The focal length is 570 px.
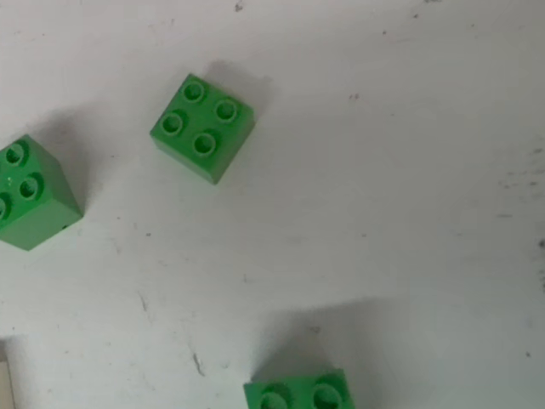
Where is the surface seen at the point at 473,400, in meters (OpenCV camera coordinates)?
(0.062, 0.061, 0.247)

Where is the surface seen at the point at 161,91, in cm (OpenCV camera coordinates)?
(-5.1, -5.0, 27.3)

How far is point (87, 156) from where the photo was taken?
267 mm

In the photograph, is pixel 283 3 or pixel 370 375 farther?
pixel 283 3

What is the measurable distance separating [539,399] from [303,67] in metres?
0.137

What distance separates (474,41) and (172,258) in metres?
0.148

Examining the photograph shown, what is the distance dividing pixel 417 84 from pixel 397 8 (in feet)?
0.112

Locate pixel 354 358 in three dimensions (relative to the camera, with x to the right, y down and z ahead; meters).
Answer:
(0.026, 0.052, 0.249)

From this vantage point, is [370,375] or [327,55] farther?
[327,55]

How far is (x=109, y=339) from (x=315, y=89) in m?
0.136

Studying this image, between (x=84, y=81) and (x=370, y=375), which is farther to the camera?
(x=84, y=81)

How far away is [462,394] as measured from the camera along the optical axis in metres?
0.247

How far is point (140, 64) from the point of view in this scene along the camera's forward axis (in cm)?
27.7

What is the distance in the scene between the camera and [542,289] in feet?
0.836

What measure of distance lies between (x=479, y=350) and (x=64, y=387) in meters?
0.156

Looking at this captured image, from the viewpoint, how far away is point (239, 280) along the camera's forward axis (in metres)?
0.255

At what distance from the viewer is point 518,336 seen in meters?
0.252

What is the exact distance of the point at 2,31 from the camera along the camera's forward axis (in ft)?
0.928

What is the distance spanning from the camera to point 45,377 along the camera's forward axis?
0.246 metres

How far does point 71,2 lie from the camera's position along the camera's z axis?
0.285m

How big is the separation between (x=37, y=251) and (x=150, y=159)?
0.067 m
